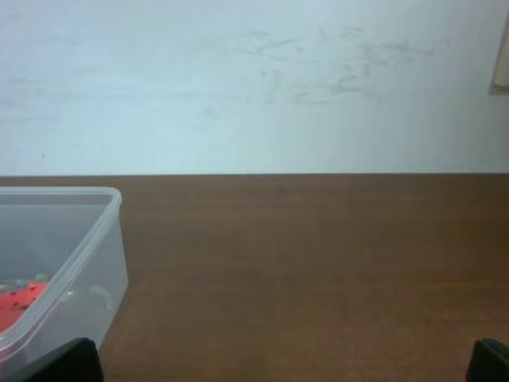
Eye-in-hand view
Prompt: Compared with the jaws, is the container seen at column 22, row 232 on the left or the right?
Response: left

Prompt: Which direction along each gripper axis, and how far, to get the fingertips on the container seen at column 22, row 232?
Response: 24.5 cm to the left, then 9.5 cm down, then 25.0 cm forward

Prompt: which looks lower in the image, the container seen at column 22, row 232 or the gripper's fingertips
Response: the gripper's fingertips

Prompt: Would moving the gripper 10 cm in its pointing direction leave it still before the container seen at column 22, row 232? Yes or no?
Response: yes

